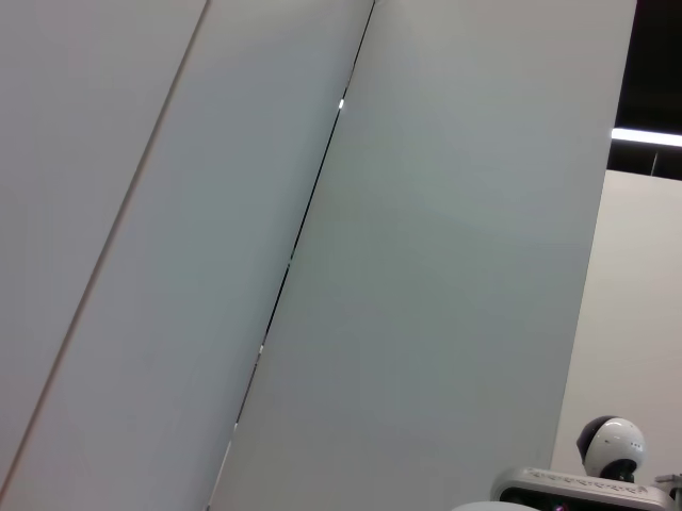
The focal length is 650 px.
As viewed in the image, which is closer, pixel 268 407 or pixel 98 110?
pixel 98 110

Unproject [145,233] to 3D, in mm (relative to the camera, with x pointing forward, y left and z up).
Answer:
(588, 170, 22)

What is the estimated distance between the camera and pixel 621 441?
201.4 centimetres

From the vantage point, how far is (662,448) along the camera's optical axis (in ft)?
8.196

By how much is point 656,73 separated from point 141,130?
419.3cm

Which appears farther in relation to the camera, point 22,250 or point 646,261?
point 646,261

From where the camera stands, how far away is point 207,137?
653 mm

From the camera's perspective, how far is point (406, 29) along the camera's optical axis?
101.5cm

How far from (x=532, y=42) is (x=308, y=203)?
1.316 ft

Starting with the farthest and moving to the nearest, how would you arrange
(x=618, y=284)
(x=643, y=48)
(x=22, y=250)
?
(x=643, y=48) > (x=618, y=284) > (x=22, y=250)

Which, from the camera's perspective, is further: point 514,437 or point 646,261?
point 646,261

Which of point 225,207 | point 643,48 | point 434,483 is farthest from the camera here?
point 643,48

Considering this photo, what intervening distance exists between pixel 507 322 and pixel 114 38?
57.8 centimetres

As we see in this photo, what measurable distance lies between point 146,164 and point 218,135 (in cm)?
12.4

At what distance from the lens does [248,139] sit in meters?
0.738

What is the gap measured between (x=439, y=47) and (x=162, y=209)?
56.9cm

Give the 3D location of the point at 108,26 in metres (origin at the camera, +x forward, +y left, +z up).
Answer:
(0.492, 0.170, 0.175)

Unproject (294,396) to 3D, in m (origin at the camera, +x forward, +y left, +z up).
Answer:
(0.886, 0.054, -0.189)

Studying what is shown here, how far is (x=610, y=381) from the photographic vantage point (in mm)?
2636

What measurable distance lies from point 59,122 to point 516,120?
64.7 cm

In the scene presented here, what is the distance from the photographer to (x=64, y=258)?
0.499 metres

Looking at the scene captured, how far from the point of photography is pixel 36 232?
46.7cm

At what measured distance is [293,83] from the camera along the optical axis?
2.692 feet
